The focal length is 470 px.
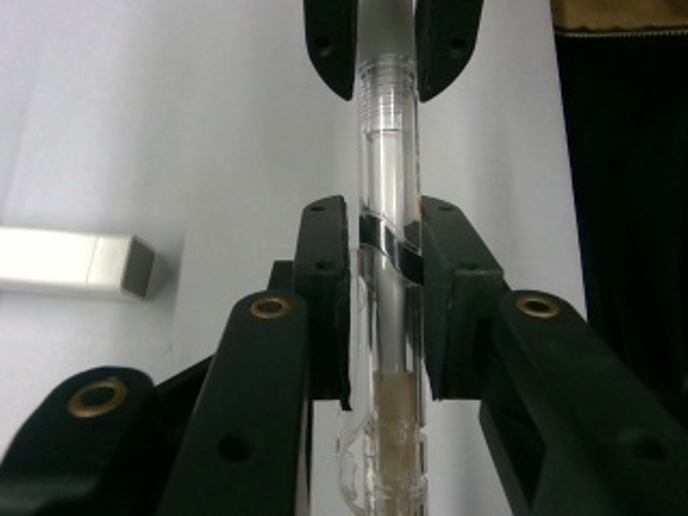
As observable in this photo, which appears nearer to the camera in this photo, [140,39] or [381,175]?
[381,175]

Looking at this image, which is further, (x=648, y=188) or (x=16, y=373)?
(x=648, y=188)

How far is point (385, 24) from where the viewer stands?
82 mm

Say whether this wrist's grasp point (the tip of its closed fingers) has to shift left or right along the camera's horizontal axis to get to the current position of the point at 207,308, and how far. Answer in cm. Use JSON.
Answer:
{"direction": "left", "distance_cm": 5.3}

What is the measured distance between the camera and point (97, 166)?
0.608 feet

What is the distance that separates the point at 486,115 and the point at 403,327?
5.05 inches

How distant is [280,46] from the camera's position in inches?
7.65

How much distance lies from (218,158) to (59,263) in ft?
0.219

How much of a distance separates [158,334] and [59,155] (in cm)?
8.8

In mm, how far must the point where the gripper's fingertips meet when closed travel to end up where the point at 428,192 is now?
69

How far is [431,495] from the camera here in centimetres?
14.1

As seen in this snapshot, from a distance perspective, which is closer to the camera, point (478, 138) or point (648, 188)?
point (478, 138)

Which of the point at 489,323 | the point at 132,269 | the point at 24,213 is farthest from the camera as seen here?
the point at 24,213

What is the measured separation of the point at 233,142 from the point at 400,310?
130 mm

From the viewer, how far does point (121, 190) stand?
0.594 ft

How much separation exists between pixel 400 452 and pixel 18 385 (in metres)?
0.152

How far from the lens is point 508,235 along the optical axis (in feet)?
0.532

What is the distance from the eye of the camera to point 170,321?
0.164m

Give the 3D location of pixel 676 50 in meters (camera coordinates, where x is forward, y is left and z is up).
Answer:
(0.211, -0.152, 0.095)

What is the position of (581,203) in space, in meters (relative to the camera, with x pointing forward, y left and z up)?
(0.211, -0.108, 0.025)

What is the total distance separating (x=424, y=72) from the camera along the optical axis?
0.080 metres

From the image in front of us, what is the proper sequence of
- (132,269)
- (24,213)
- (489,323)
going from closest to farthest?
1. (489,323)
2. (132,269)
3. (24,213)

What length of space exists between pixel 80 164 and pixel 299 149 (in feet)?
0.291

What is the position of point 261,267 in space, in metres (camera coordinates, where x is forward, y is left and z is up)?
(0.167, 0.029, -0.003)

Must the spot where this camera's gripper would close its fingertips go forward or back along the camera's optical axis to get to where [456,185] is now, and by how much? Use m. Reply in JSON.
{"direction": "forward", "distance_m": 0.061}

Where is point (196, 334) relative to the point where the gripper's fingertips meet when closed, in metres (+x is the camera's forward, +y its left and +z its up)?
(0.054, 0.056, -0.031)

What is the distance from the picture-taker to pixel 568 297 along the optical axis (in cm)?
15.4
